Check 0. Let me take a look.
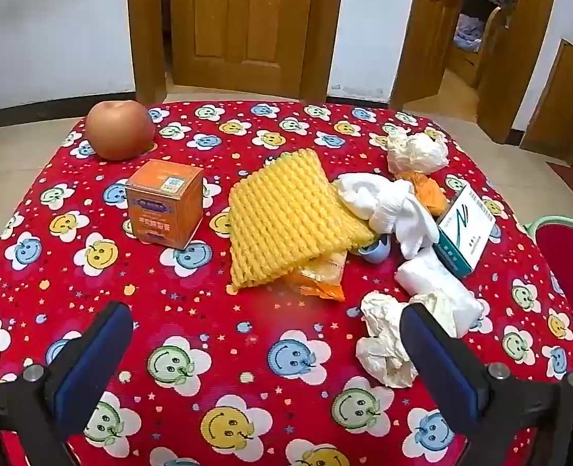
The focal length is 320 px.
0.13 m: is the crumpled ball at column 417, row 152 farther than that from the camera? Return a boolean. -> true
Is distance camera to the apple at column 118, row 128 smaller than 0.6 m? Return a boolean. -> true
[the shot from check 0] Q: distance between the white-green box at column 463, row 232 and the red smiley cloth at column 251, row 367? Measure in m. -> Close to 0.199 m.
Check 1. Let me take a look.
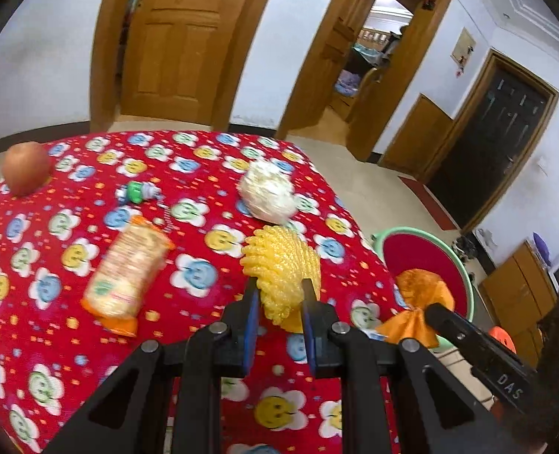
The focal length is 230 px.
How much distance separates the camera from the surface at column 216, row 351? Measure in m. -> I'd estimate 0.069 m.
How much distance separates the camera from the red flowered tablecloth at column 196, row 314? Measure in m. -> 0.156 m or so.
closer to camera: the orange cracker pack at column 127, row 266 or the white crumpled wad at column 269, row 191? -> The orange cracker pack is the nearer one.
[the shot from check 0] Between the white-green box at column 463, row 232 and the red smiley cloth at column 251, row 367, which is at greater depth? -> The white-green box lies farther out.
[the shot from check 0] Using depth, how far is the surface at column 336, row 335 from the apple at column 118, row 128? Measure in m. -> Roughly 0.274 m in a straight line.
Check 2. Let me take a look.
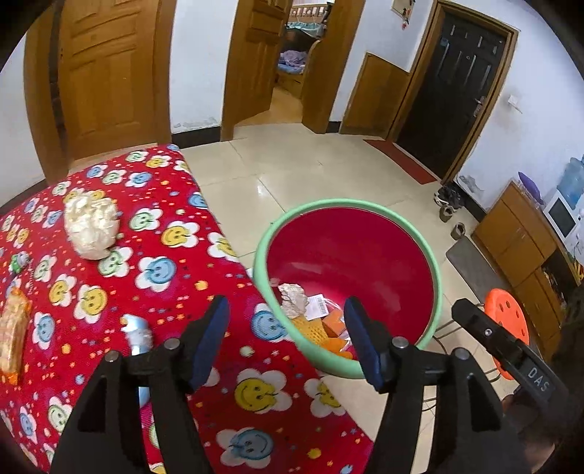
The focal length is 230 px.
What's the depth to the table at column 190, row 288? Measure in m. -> 0.170 m, roughly.
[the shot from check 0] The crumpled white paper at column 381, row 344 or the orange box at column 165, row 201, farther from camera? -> The orange box is further away.
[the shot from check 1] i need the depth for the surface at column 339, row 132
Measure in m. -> 2.417 m, roughly.
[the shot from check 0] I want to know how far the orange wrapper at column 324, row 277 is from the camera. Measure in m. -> I'd say 0.205 m.
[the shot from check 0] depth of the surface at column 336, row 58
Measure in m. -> The camera is 1.364 m from the surface at column 336, row 58.
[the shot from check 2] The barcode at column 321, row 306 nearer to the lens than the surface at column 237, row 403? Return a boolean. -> false
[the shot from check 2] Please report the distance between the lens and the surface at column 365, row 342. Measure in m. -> I'd estimate 0.082 m.
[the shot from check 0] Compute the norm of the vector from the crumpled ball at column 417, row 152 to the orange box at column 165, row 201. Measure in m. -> Approximately 0.234 m.
